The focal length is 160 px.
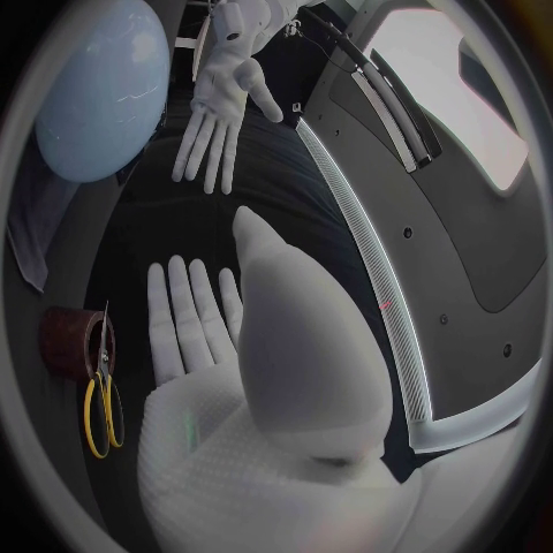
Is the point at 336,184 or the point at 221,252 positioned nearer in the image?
the point at 221,252

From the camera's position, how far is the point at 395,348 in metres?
0.902

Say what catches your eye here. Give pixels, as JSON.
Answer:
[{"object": "small round brown cup", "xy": [69, 339]}]

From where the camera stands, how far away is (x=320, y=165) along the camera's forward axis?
5.378 ft

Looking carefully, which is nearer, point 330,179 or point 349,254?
point 349,254

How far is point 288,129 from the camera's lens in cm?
187.7

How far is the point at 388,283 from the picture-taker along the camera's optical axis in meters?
1.017

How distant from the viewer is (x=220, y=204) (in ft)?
2.677

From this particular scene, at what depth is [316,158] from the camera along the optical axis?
5.580ft

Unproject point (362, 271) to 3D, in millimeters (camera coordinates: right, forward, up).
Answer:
(743, 1161, 25)

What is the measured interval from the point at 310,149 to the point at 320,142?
0.186m

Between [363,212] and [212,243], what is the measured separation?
1274 millimetres

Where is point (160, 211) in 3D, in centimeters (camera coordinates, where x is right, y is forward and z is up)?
(-56.8, 64.0, 25.9)

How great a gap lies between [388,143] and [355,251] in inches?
34.04

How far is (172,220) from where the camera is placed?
0.650m

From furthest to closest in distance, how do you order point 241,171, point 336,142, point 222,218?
point 336,142 > point 241,171 > point 222,218

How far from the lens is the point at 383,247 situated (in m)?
1.081

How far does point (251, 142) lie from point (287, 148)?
1.531 feet
